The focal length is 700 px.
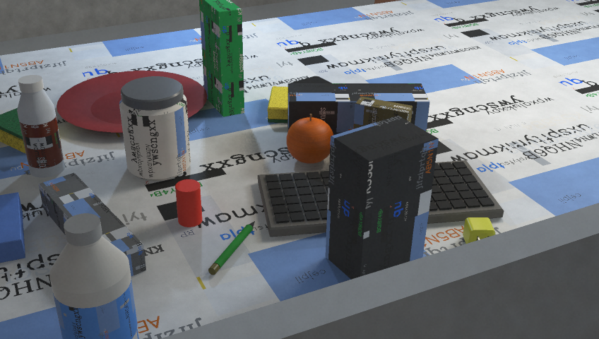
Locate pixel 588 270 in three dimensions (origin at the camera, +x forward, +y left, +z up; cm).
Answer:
(35.2, -14.6, -5.1)

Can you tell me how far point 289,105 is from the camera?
40.11 inches

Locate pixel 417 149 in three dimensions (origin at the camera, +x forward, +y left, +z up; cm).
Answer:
(72.7, -12.3, 2.1)

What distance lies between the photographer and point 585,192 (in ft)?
3.132

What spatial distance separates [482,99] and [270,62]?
0.404 meters

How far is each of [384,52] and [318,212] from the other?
0.616 meters

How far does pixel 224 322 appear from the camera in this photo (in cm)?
28.2

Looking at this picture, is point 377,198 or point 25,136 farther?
point 25,136

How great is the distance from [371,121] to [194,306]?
38.5 centimetres

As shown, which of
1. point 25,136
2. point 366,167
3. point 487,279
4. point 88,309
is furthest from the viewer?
point 25,136

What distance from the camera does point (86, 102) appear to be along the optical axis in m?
1.160

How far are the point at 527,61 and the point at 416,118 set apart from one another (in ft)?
1.480

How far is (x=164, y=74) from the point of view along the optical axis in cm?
124.5

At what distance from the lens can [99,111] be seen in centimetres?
113.8

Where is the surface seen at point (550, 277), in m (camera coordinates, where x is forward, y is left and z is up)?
(0.339, -0.122, -0.053)

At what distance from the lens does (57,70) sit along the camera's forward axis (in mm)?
1293

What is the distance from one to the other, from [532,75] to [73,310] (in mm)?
996

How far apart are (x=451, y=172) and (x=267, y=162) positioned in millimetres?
260

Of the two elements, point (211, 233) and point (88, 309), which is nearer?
point (88, 309)

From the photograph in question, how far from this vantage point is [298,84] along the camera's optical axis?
1.070 meters

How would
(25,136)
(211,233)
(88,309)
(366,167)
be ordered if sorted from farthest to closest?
(25,136), (211,233), (366,167), (88,309)

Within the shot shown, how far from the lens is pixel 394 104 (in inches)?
38.49
